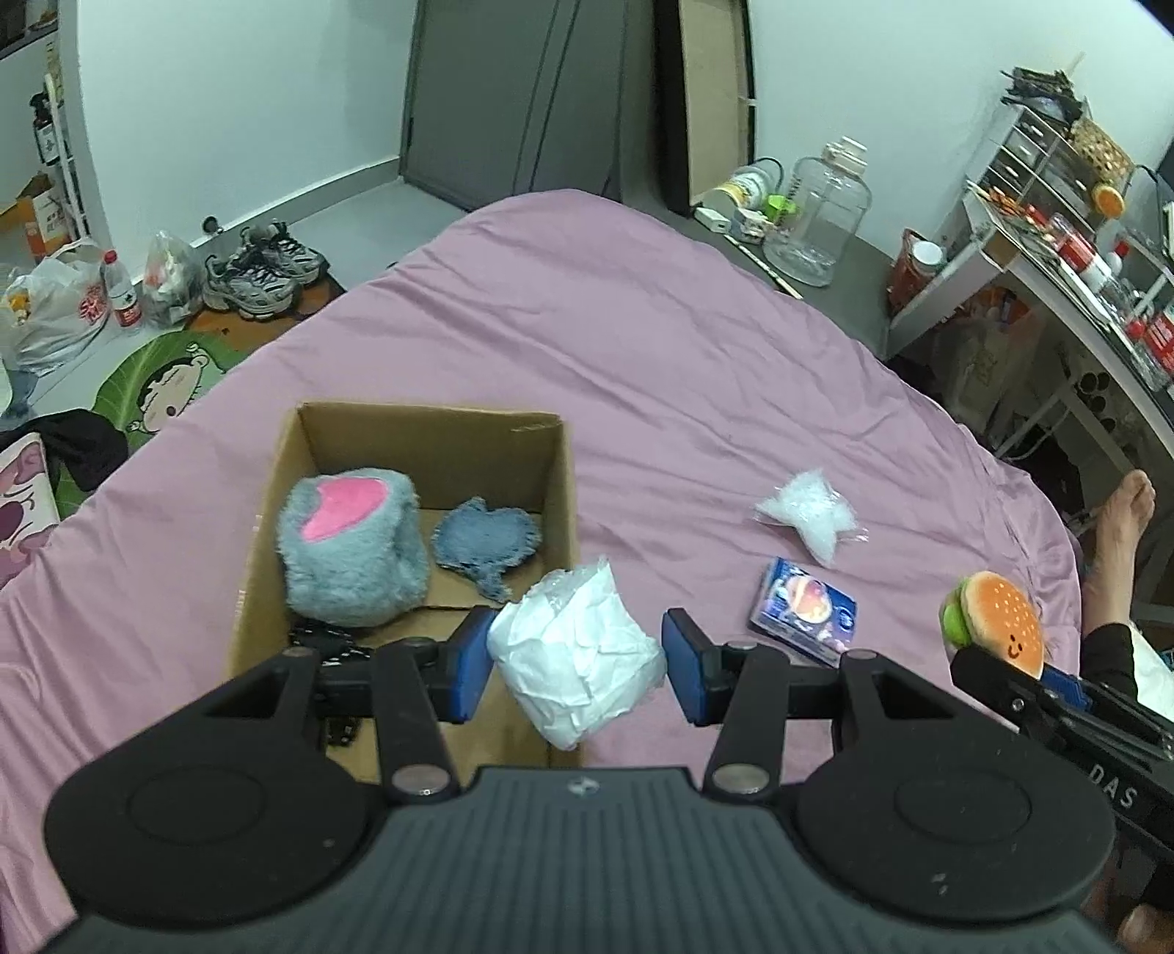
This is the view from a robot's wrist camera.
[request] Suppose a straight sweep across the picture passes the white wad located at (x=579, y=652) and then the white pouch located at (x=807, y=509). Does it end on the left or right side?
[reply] right
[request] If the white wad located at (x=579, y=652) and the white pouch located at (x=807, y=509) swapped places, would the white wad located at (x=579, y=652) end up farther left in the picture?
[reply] no
